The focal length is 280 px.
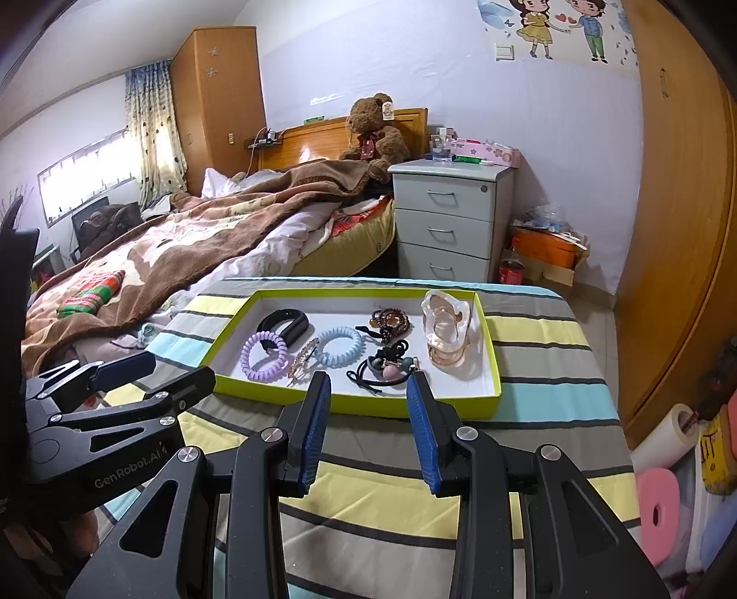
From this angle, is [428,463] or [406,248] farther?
[406,248]

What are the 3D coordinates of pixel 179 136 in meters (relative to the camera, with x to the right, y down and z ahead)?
(-1.721, -1.600, 1.824)

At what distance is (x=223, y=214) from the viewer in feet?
3.860

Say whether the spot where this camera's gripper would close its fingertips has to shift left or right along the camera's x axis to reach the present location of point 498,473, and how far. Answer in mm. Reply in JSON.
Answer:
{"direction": "right", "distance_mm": 33}

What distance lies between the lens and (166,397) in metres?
0.106

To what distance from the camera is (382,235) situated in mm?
1057

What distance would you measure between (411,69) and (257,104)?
136.9 centimetres

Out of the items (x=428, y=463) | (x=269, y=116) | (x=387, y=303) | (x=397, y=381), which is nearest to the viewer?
(x=428, y=463)

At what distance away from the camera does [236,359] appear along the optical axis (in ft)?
0.967

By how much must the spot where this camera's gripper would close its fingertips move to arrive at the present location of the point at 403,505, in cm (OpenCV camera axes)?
(2.4, 9.8, 3.2)

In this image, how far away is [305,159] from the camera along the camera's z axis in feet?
5.606

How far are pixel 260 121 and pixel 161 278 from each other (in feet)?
6.314

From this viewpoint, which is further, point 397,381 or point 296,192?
point 296,192

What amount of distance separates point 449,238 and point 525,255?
34.3 centimetres

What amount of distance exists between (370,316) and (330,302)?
0.174ft

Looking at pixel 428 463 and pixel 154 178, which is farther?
pixel 154 178

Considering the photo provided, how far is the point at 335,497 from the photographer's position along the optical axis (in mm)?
170

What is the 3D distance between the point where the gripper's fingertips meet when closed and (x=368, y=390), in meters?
0.124

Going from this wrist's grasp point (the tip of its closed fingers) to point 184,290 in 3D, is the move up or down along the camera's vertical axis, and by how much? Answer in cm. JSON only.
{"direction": "up", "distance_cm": 8.4}

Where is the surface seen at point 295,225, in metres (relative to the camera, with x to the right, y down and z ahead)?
(-0.212, -0.253, 0.812)

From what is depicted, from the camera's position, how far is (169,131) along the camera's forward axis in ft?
5.700

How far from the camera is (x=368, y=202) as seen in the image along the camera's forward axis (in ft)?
3.541

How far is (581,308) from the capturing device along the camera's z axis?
41.77 inches

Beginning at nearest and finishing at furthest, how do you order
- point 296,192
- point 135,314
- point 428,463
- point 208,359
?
point 428,463, point 208,359, point 135,314, point 296,192

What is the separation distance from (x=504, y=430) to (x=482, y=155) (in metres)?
1.140

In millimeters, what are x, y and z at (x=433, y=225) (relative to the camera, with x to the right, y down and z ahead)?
(245, -309, 985)

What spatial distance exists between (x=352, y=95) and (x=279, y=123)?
0.759 meters
